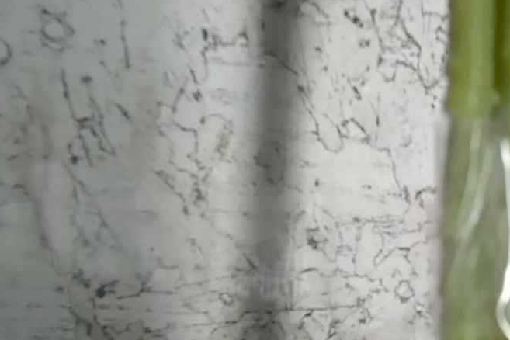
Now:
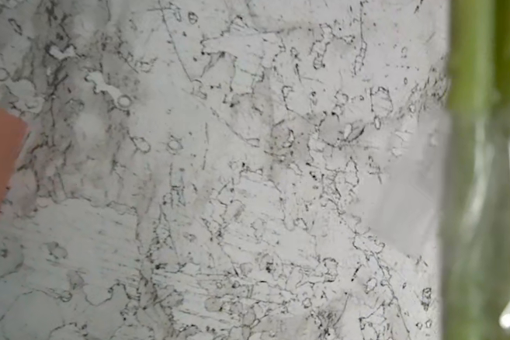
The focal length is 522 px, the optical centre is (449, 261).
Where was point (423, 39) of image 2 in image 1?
out of view
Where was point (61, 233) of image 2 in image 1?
out of view
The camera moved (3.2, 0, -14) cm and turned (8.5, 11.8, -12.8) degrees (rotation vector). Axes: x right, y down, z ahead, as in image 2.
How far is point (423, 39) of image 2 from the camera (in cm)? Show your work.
Match in image 1: out of view, so can't triangulate
Estimated depth ≈ 27.4 cm
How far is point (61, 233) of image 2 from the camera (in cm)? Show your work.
Match in image 1: out of view, so can't triangulate
Estimated depth ≈ 22.5 cm
